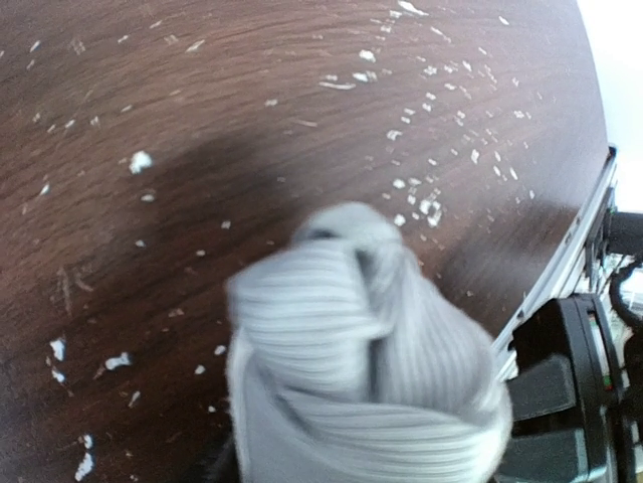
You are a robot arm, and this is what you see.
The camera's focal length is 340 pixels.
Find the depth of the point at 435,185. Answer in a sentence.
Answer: The camera is separated from the point at 435,185 by 0.132 metres.
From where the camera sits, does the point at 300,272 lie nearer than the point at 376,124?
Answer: yes
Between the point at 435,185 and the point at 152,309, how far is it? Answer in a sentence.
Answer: The actual distance between the point at 152,309 and the point at 435,185 is close to 0.112 metres.
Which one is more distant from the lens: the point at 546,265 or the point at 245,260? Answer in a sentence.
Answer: Between the point at 245,260 and the point at 546,265, the one that lies farther from the camera is the point at 546,265.
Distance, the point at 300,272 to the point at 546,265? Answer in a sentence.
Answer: A string stretched from the point at 300,272 to the point at 546,265 would measure 0.232 metres.
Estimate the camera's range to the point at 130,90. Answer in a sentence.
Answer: From the lens, the point at 130,90 is about 0.065 metres away.
